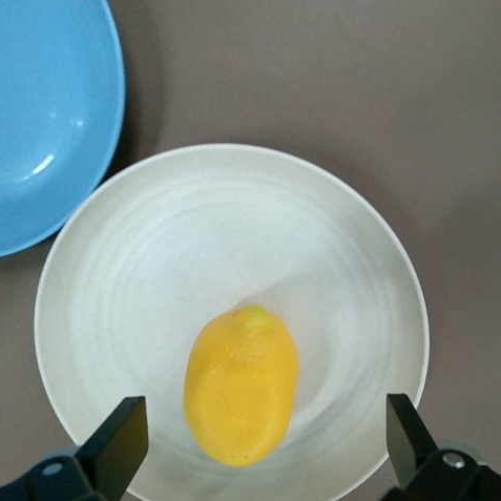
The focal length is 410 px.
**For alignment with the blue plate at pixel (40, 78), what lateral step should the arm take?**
Left 13.1 cm

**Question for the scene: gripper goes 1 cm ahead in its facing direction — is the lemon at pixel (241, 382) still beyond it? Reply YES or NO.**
YES

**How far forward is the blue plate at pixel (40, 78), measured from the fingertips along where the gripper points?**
8.1 cm

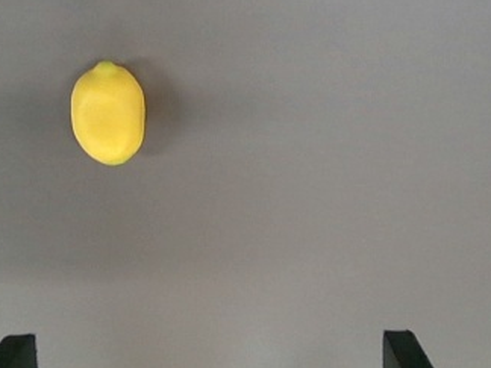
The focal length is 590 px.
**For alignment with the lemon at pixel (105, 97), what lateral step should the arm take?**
Left 10.4 cm

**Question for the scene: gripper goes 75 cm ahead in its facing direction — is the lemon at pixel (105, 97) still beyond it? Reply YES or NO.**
NO

